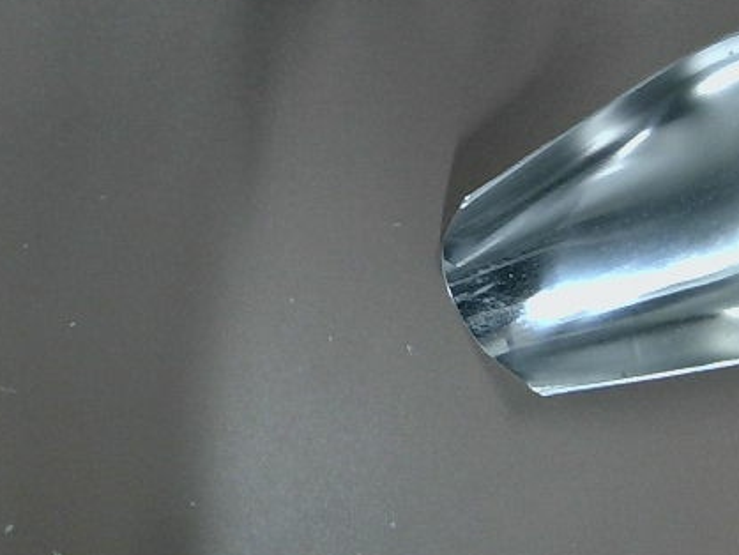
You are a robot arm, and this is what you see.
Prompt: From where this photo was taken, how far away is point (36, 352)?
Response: About 275 mm.

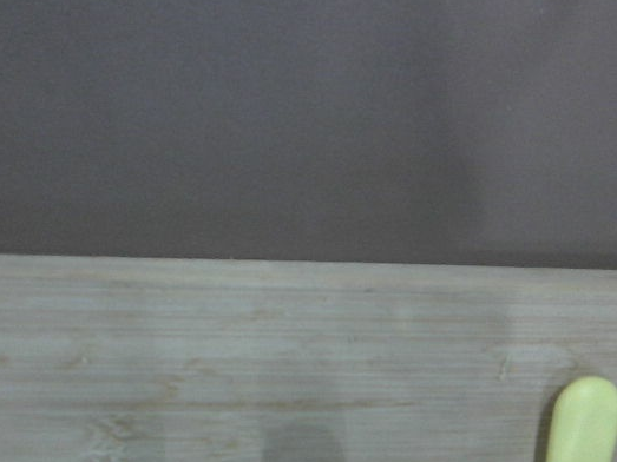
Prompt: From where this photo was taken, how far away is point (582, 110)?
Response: About 168 mm.

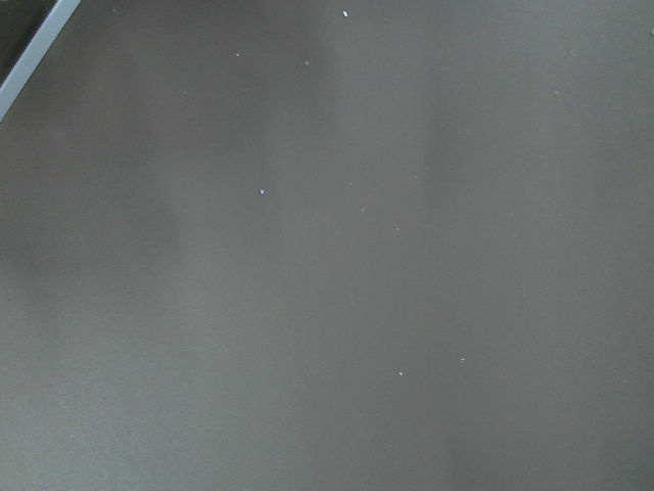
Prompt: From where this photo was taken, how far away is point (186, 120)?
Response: About 274 mm.

